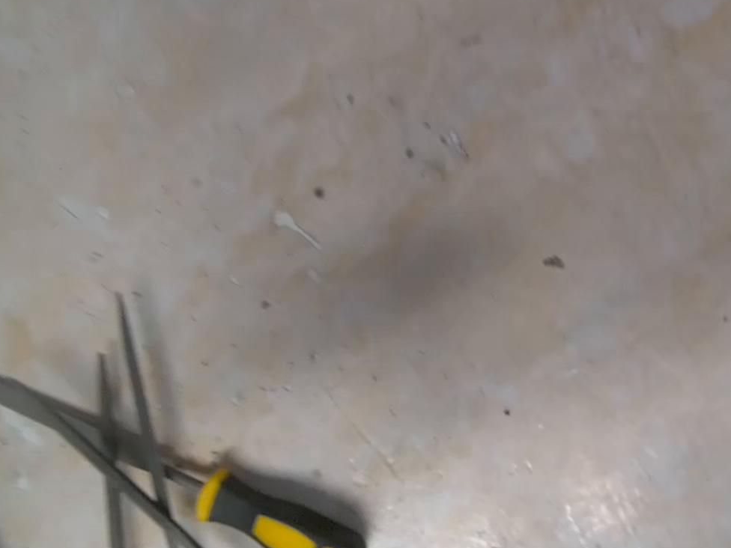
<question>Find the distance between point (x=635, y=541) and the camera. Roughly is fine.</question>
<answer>17 cm.</answer>
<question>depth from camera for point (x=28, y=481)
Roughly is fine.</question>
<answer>19 cm.</answer>
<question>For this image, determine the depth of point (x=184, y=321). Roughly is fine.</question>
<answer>19 cm.</answer>
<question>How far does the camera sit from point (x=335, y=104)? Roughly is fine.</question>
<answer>19 cm.</answer>
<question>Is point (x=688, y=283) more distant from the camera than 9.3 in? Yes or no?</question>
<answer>No.</answer>
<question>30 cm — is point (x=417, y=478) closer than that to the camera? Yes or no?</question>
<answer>Yes.</answer>
